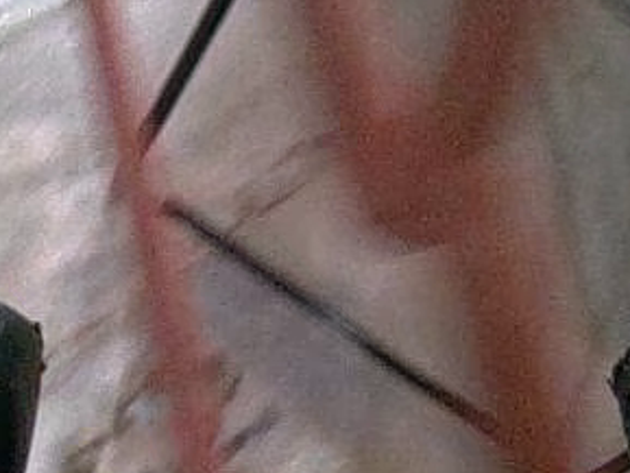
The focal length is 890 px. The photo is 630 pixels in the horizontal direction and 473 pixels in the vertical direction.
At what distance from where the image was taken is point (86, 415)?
0.758 metres

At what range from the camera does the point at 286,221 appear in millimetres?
900

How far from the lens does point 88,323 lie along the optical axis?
31.11 inches

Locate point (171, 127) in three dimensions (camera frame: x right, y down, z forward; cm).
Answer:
(-14.6, -10.8, 89.7)

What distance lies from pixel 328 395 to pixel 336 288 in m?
0.109

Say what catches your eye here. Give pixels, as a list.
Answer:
- blurred pink bars (155, 301)

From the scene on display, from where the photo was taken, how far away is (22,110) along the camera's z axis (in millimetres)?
849

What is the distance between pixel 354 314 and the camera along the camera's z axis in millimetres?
889

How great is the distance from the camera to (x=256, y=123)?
932 mm

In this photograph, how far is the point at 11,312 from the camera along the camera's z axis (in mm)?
94

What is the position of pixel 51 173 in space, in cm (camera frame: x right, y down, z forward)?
(-25.1, -5.9, 83.4)

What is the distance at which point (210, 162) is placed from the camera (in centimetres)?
89.6
